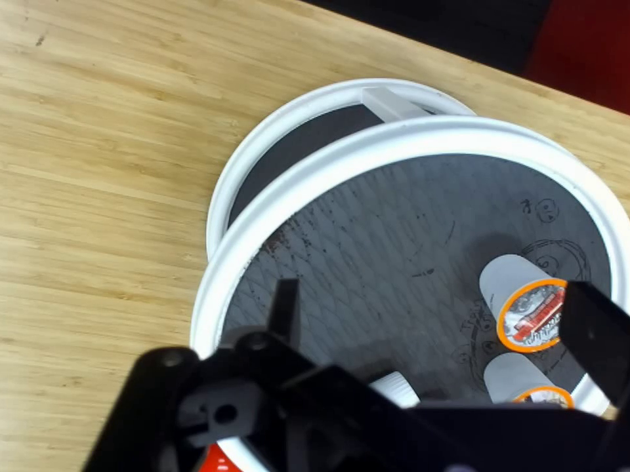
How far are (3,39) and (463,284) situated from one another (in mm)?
384

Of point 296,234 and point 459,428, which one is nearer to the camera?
point 459,428

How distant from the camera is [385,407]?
86mm

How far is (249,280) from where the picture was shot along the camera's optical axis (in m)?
0.286

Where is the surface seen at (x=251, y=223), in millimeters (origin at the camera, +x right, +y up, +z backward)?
(-34, 7, -265)

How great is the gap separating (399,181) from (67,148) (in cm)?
29.8

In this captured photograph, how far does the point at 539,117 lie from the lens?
0.461 m

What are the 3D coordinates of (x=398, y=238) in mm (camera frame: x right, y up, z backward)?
(50, -2, -286)

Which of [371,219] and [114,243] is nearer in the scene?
[371,219]

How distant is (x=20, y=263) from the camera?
457 mm

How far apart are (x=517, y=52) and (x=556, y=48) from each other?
0.118 metres

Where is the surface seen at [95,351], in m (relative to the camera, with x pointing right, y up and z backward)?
(-0.224, -0.119, -0.507)

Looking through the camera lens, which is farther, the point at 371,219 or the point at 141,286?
the point at 141,286

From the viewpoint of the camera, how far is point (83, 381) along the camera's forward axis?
0.521 m

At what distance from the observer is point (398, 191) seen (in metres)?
0.272

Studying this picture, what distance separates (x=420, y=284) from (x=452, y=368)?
0.079 meters

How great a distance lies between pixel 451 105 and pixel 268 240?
23.3cm

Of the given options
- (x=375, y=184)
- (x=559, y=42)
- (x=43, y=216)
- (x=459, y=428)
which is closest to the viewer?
(x=459, y=428)

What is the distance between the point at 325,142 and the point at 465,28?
3.489ft

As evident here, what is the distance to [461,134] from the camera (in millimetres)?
260

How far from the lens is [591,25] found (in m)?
1.317

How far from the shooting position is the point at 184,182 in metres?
0.441

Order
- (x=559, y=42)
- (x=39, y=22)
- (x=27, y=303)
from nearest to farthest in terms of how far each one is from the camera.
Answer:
1. (x=39, y=22)
2. (x=27, y=303)
3. (x=559, y=42)
